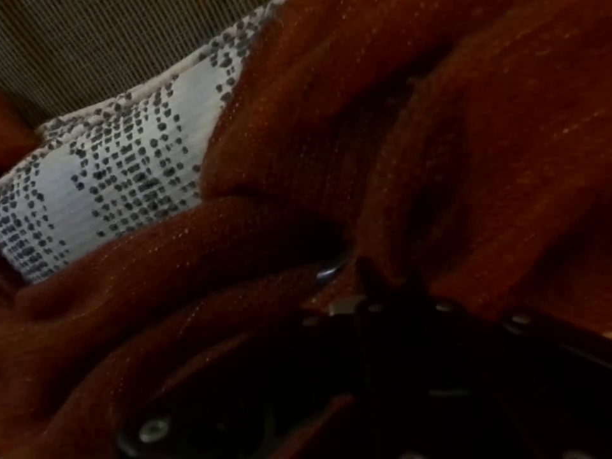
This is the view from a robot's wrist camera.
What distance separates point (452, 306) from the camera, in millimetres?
Approx. 129 millimetres.
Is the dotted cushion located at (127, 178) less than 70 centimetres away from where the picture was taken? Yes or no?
Yes.
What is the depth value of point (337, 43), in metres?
Approx. 0.20 metres.
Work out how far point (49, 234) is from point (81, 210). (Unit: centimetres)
Approx. 4 centimetres.
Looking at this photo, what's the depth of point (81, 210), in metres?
Approx. 0.31 metres.
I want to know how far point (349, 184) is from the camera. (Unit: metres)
Approx. 0.22 metres.
